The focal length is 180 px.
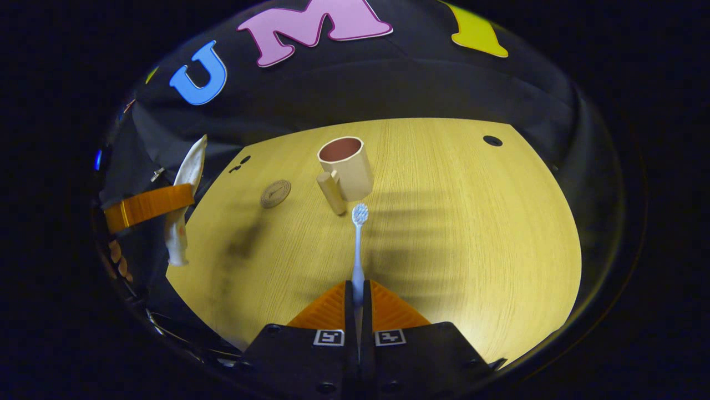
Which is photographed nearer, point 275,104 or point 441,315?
point 441,315

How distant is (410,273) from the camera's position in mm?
217

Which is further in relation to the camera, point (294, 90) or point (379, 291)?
point (294, 90)

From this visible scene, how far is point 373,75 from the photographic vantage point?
34.4cm

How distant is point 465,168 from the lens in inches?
11.93

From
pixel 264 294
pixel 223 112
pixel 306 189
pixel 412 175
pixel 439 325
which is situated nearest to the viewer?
pixel 439 325

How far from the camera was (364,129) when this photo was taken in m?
0.49

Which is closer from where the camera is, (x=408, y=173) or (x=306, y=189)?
(x=408, y=173)

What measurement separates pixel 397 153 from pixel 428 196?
151 millimetres

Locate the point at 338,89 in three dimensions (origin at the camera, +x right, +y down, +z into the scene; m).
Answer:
(-0.048, -0.365, 0.398)

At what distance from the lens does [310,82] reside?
373mm

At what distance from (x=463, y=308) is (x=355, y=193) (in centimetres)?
26.9

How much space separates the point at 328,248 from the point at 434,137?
1.247 feet

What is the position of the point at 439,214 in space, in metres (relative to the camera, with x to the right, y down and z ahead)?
(0.134, 0.018, 0.261)

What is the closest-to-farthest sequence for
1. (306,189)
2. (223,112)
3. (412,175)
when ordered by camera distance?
(412,175) < (306,189) < (223,112)

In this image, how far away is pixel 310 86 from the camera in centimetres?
38.9

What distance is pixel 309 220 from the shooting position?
0.32 meters

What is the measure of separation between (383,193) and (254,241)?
0.931ft

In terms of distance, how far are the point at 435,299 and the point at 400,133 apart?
434mm

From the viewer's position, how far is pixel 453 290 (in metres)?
0.18

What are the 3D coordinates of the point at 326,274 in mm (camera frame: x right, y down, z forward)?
(-42, 118, 248)

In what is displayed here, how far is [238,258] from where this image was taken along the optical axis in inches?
12.01

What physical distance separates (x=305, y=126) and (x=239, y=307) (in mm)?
635
